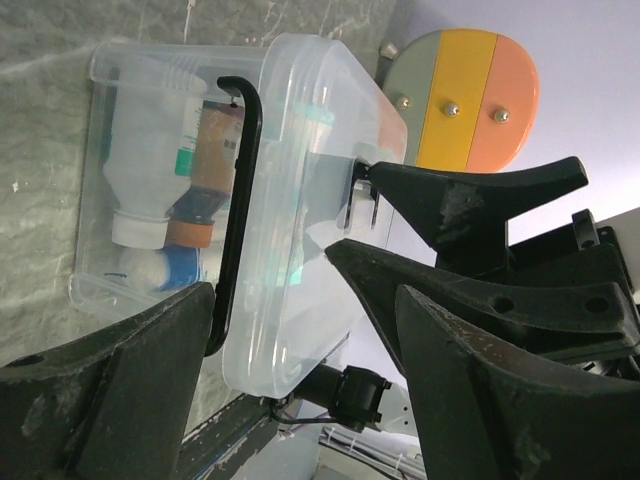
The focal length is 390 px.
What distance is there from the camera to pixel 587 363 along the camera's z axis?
6.46 inches

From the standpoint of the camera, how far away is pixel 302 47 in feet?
0.510

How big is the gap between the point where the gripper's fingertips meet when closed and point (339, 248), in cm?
4.2

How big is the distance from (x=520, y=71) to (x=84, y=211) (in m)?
0.594

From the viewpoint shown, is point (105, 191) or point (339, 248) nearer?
point (339, 248)

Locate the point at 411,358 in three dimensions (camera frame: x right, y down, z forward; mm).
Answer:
(29, 36, 120)

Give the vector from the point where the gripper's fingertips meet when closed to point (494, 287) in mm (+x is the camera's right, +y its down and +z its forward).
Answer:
(74, 0, 17)

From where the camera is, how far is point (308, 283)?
20.2cm

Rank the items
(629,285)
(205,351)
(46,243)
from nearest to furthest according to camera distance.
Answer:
(205,351), (629,285), (46,243)

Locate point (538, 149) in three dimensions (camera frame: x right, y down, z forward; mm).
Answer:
(434, -184, 767)

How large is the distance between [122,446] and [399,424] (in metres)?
0.530

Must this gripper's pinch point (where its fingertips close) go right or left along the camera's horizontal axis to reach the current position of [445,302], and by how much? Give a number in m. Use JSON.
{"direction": "right", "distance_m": 0.054}

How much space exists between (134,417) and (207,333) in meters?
0.056

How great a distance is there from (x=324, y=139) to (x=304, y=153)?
18 millimetres

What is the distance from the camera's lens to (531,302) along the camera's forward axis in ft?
0.515

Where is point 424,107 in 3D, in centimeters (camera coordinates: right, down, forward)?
(16.9, -21.7, 62.5)

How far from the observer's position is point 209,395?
0.398 meters

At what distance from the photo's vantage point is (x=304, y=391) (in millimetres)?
608

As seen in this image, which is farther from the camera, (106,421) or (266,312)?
(266,312)

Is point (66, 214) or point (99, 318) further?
point (99, 318)

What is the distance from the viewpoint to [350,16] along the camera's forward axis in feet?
1.636

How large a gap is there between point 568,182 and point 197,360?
0.677 ft

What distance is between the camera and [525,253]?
228mm

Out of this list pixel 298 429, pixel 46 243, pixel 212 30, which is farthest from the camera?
pixel 298 429

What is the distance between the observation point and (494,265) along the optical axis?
8.81 inches

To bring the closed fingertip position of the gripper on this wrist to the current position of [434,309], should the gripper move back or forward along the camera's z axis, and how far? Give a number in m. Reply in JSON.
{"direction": "back", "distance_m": 0.038}

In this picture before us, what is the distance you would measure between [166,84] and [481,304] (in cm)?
18.2
